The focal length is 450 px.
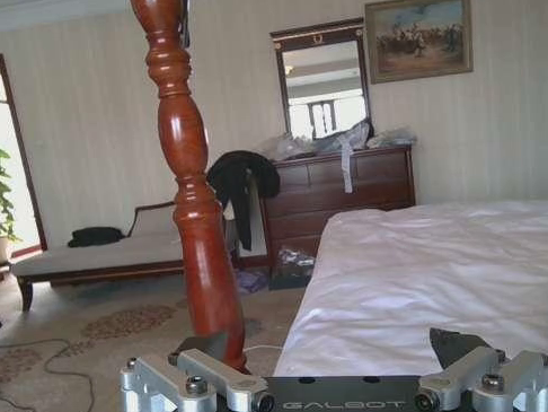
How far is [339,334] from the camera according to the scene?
643 mm

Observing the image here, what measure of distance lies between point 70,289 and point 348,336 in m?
3.912

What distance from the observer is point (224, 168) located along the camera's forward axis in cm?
315.0

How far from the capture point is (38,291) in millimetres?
4140

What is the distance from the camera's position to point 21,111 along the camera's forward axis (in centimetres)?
417.7

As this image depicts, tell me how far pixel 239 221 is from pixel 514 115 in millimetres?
2373

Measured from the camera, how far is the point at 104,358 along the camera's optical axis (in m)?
2.334

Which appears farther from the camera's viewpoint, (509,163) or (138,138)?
(138,138)

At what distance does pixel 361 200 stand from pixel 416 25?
1.489 m

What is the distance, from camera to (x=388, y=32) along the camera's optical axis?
357.1 centimetres

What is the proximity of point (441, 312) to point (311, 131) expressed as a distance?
10.270 feet

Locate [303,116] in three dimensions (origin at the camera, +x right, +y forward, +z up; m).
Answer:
(0.252, 3.715, 0.731)

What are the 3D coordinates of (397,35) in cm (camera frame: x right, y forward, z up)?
(98.8, 356.2, 135.6)

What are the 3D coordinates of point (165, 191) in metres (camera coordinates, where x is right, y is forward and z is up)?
(-0.958, 4.040, 0.125)

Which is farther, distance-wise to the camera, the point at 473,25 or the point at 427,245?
the point at 473,25

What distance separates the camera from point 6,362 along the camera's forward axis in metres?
2.475

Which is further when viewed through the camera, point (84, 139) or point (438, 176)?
point (84, 139)

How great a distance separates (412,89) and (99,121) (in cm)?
269.5

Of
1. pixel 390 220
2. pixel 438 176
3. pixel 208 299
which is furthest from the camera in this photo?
pixel 438 176

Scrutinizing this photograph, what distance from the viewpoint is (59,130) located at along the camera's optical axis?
4.138 metres

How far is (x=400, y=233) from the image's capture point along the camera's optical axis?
1.358 m

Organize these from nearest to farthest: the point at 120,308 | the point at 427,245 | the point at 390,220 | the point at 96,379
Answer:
the point at 427,245 < the point at 390,220 < the point at 96,379 < the point at 120,308

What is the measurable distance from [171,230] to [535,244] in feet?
10.554
